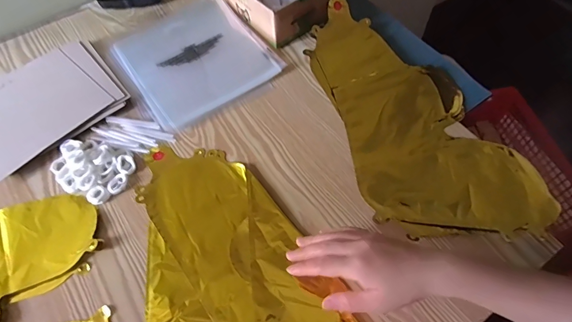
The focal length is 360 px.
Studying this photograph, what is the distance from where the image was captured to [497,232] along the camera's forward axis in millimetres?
432

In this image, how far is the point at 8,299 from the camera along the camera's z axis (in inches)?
16.46

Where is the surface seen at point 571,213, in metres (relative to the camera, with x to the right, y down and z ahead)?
(0.658, 0.120, 0.800)

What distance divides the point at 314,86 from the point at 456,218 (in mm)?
286

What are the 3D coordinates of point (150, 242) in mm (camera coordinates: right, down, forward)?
(-171, 103, 448)

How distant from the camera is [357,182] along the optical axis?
0.478 m

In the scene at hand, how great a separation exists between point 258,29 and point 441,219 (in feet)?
1.393

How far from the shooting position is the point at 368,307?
0.321 meters

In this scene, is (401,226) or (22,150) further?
(22,150)

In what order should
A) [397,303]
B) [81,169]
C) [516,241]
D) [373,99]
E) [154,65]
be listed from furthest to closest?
[154,65], [373,99], [81,169], [516,241], [397,303]

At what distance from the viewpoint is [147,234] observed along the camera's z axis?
1.486ft

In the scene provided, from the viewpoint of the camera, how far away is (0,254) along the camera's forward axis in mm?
446

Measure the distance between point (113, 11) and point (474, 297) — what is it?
744mm

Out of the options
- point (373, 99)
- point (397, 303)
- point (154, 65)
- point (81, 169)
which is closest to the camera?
point (397, 303)

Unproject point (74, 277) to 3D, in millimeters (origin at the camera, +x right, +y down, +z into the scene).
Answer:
(-255, 141, 431)

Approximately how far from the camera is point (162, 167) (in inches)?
19.75

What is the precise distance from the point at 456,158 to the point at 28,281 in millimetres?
569

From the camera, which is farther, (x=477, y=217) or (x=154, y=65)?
(x=154, y=65)

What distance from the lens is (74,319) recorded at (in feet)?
1.335

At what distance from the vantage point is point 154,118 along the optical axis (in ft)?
1.789

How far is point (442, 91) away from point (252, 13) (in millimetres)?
333

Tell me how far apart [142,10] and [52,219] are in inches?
16.51

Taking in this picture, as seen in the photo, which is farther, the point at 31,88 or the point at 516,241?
the point at 31,88
